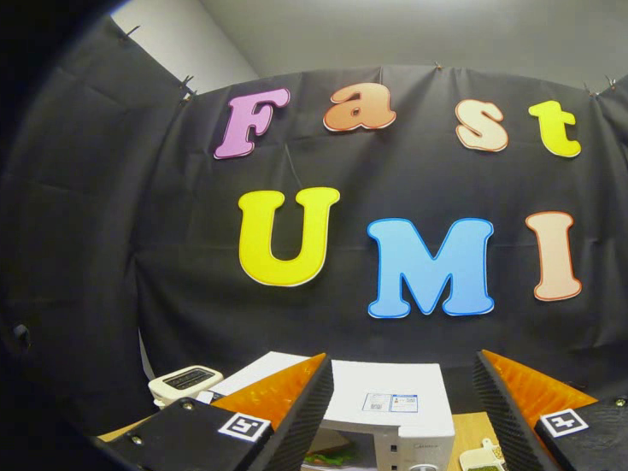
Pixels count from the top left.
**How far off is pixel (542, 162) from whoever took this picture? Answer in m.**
0.612

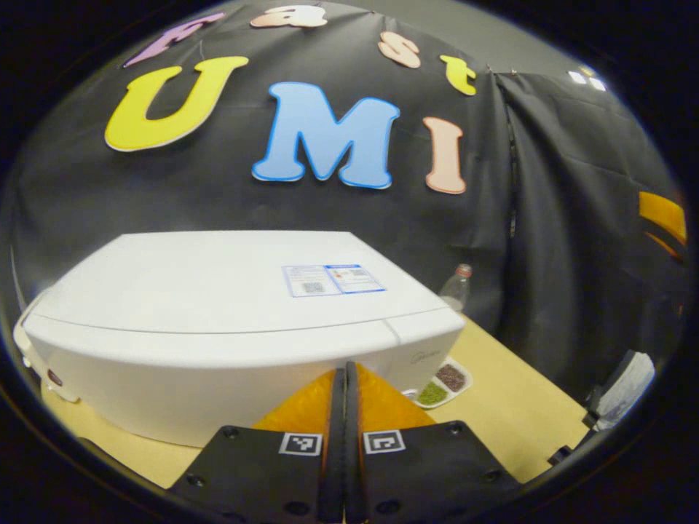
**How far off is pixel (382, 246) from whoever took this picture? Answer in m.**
0.668

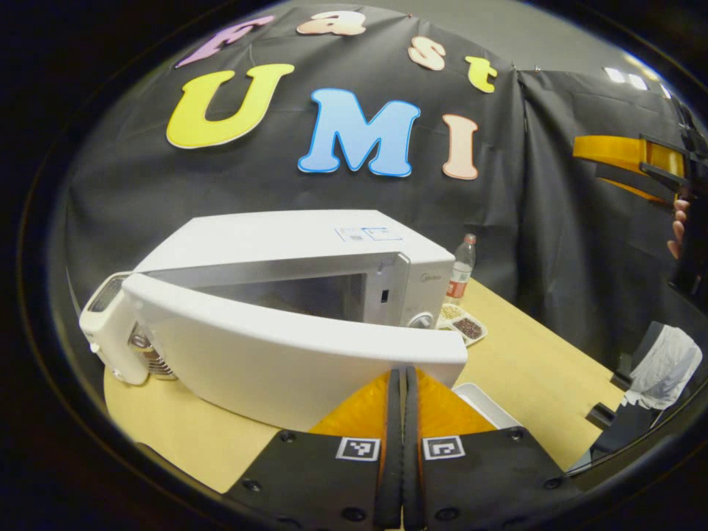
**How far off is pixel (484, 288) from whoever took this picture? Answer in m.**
0.717

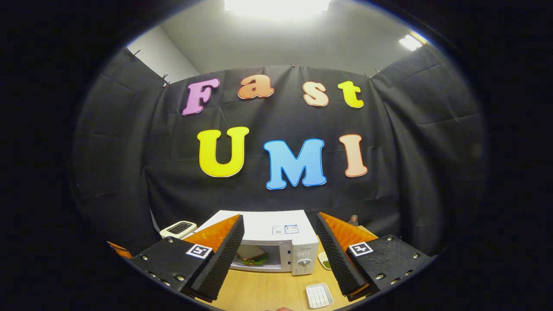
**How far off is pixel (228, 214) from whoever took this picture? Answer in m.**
0.549

